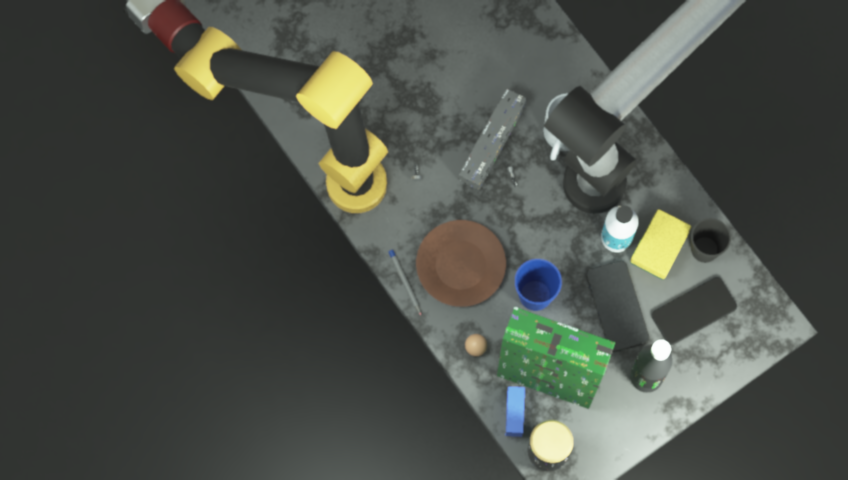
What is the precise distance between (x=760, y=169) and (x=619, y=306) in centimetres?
113.4

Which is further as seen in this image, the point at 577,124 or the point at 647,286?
the point at 647,286

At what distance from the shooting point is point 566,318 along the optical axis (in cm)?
344.8

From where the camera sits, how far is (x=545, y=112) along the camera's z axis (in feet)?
11.663

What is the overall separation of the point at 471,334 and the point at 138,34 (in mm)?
1507

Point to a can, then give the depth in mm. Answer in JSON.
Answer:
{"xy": [550, 445], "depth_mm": 3275}

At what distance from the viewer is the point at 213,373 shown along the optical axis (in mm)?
4328

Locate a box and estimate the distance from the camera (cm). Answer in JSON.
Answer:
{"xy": [553, 358], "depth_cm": 312.4}

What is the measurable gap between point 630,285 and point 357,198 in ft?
1.717

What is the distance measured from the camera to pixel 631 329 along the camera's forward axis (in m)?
3.434

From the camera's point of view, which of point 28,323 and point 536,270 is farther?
point 28,323

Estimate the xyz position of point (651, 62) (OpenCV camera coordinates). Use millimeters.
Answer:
(363, -283, 3026)

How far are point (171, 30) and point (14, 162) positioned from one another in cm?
135.4

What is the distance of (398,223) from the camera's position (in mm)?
3498

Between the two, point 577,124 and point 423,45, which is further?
point 423,45

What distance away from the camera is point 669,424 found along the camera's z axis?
339.5 cm

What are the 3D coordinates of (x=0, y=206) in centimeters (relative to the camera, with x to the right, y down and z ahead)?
(-99.1, -7.8, 443.8)

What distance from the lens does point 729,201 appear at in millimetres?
4432

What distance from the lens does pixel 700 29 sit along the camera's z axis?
3.062m
